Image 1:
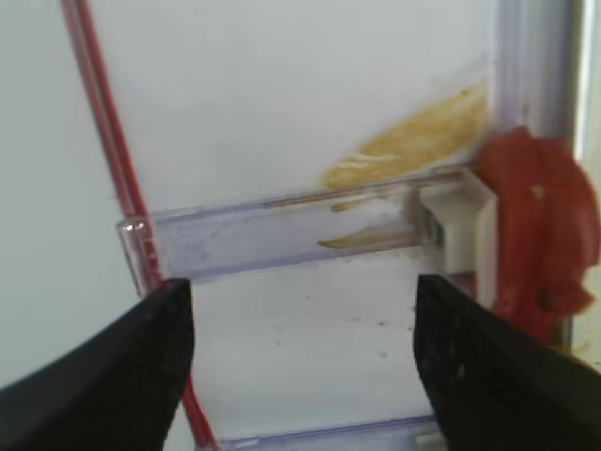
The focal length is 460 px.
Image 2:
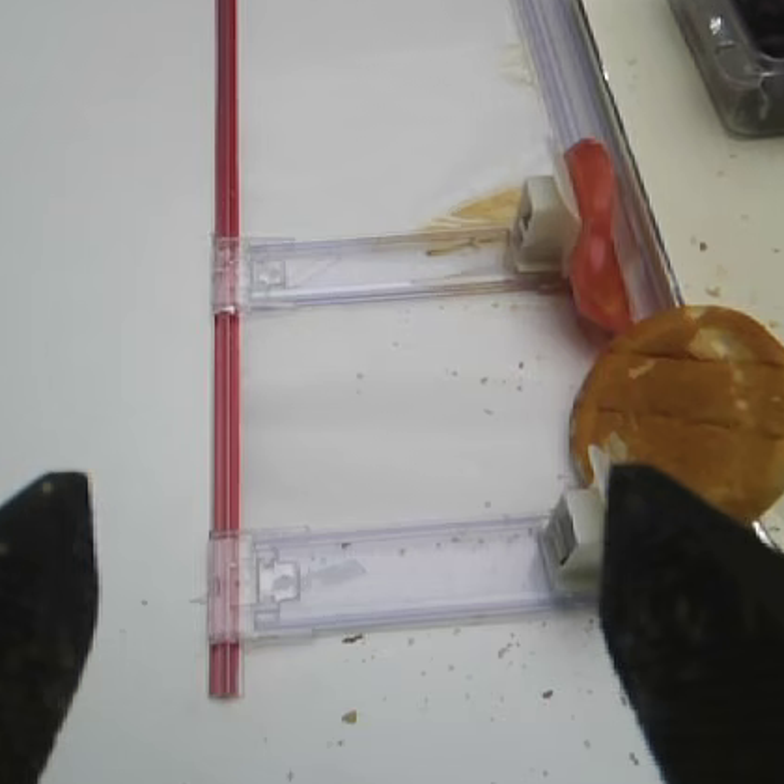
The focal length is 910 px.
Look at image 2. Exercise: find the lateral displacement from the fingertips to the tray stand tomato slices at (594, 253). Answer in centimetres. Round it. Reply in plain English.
For the tray stand tomato slices at (594, 253): 10 centimeters right.
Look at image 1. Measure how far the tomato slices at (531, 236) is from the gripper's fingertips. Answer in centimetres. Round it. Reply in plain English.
My estimate: 8 centimeters.
